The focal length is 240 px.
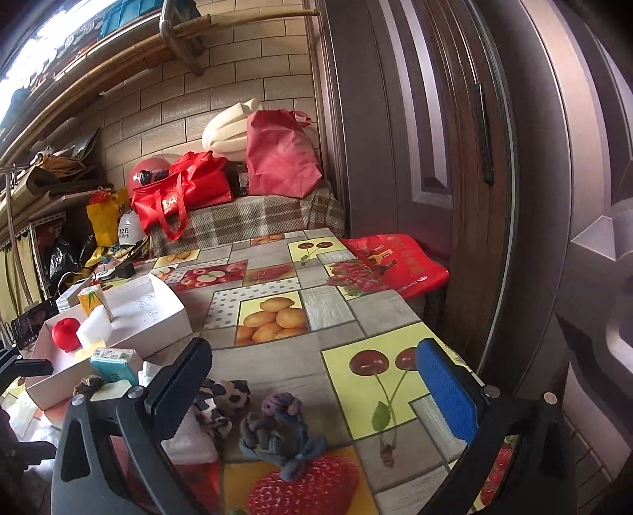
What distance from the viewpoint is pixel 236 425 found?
0.562 ft

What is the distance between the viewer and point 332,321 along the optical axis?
1.007 feet

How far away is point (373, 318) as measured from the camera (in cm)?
29.7

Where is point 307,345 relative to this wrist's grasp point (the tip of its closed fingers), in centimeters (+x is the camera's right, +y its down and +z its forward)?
(-0.9, 5.2, 14.3)

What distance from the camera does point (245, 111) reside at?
2.397ft

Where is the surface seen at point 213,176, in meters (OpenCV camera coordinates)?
(-0.358, -0.329, 0.778)

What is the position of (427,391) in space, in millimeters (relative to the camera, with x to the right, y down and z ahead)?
(100, 108, 178)

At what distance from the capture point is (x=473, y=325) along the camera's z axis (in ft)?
1.060

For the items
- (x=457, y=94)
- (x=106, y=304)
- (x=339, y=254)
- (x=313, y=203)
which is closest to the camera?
(x=457, y=94)

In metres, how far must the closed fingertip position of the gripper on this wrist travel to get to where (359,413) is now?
0.101

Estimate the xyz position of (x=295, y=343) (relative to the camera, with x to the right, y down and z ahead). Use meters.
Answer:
(-0.021, 0.088, 0.278)

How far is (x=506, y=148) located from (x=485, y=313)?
23.5 cm

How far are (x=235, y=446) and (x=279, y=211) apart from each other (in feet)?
2.363

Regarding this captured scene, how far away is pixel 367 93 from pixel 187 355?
909 millimetres

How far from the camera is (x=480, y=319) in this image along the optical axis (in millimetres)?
306

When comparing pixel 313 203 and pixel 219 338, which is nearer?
pixel 219 338

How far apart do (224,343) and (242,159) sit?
0.805 m

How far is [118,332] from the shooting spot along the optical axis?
30.6 centimetres

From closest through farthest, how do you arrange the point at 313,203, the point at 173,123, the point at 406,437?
1. the point at 406,437
2. the point at 313,203
3. the point at 173,123

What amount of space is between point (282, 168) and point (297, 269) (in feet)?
1.379

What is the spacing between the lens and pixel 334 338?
27.6 cm

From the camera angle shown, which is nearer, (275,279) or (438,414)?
(438,414)

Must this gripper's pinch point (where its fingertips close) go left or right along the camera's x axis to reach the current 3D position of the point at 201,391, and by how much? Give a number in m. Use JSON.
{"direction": "left", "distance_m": 0.090}

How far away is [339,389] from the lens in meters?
0.204

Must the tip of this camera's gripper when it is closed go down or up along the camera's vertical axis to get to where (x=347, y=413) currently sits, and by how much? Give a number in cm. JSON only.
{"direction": "down", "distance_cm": 8.4}

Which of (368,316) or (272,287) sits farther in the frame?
(272,287)

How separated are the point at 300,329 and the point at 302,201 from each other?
0.554 m
